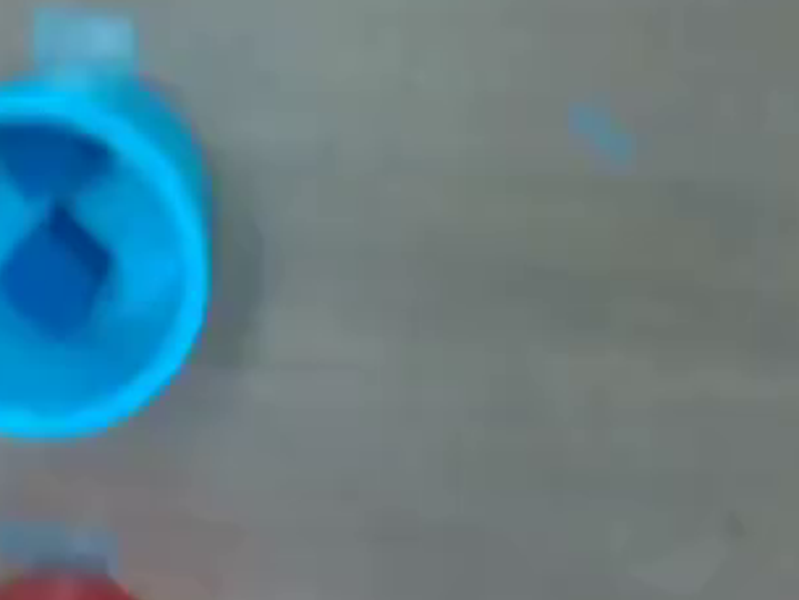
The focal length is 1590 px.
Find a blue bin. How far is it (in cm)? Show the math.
Location: (32, 221)
Edges: (31, 79), (31, 438)
Size in the image = 438 - 79 = 359 px
True size ~ 10.5 cm
Depth = focal length * true size / size in the image = 1590 * 10.5 / 359 = 46.5 cm
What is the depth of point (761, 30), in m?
0.472
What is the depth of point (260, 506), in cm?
53.9
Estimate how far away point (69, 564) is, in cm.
55.3
